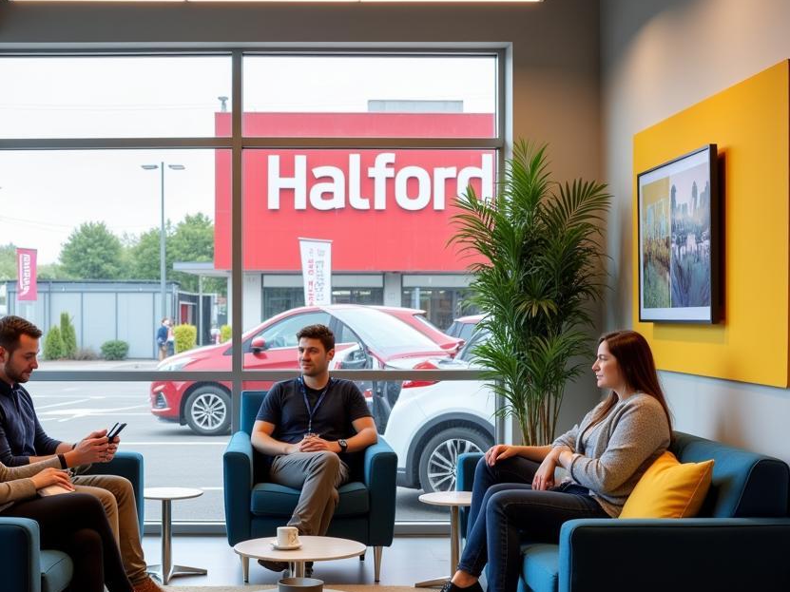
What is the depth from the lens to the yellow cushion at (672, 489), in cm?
385.7
